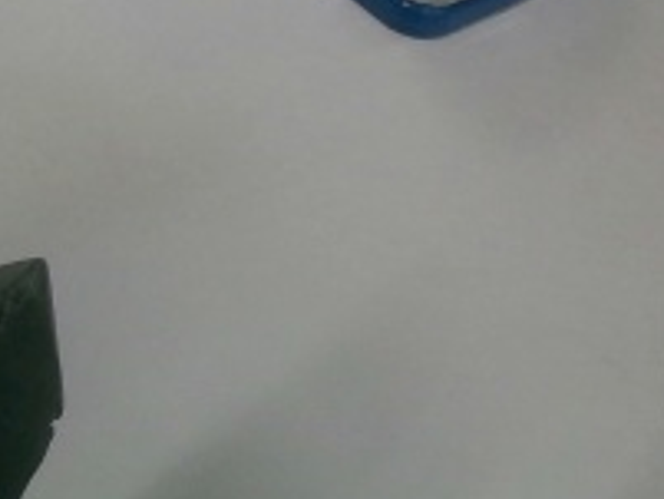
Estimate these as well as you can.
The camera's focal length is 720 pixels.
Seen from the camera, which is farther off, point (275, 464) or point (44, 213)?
The farther one is point (44, 213).

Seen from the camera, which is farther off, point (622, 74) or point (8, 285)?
The farther one is point (622, 74).

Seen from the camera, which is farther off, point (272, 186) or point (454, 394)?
The farther one is point (272, 186).

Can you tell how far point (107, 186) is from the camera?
7.1 in.

